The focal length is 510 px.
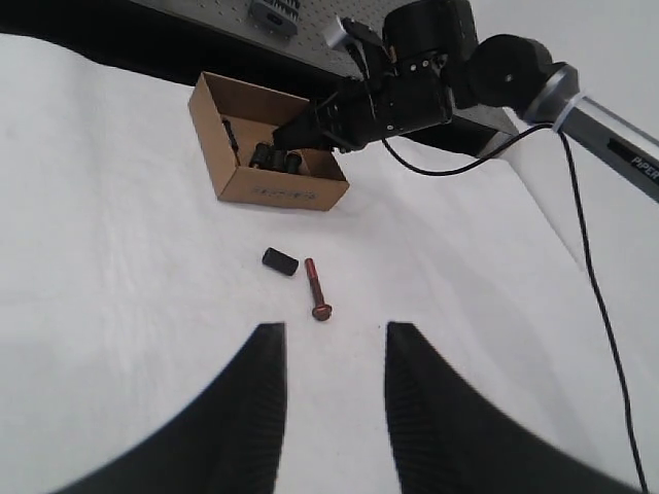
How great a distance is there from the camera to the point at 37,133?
44.4cm

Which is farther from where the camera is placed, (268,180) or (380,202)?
(380,202)

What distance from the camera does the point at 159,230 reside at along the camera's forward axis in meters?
0.45

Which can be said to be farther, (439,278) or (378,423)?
(439,278)

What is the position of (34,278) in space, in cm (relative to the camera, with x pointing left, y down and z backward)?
(21.2, 3.8, -36.8)

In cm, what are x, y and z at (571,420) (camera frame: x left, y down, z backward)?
(-28.3, 23.0, -60.3)

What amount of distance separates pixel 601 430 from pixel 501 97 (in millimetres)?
440

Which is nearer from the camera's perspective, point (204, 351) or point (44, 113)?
point (204, 351)

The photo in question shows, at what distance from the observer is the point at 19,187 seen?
1.325ft

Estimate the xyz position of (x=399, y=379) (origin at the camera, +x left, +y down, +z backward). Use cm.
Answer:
(-1.3, 3.0, -10.0)

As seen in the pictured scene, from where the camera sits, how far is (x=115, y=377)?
1.168 feet

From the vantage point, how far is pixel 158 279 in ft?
1.39

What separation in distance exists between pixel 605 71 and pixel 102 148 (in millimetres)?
806

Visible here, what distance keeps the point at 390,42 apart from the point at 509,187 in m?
0.56

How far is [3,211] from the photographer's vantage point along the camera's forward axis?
1.263 ft

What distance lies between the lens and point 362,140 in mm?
500

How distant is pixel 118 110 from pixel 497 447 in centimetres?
53.1

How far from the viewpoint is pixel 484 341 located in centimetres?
60.8

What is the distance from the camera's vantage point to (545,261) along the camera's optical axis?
0.83 meters

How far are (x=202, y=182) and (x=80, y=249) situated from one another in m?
0.15

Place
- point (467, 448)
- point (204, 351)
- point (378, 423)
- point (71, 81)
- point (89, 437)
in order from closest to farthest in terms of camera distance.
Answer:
1. point (467, 448)
2. point (89, 437)
3. point (204, 351)
4. point (378, 423)
5. point (71, 81)

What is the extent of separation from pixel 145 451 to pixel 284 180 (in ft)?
1.52

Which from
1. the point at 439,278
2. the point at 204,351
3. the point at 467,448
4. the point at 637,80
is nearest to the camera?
the point at 467,448
